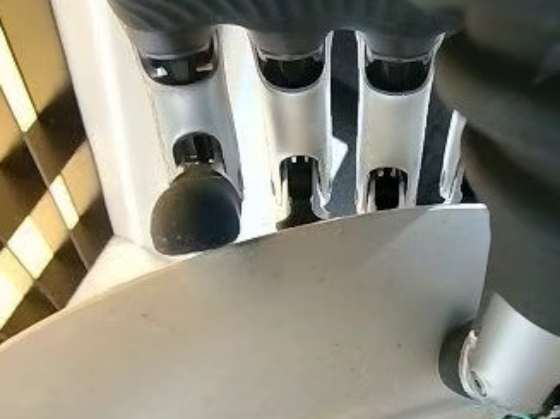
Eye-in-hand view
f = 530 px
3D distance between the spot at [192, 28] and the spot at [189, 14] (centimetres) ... 0.9
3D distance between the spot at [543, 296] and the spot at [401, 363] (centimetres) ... 4.4
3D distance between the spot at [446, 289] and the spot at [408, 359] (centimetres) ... 1.7
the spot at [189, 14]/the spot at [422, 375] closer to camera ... spot at [189, 14]
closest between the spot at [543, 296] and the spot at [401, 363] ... spot at [543, 296]
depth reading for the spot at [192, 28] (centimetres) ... 9.4
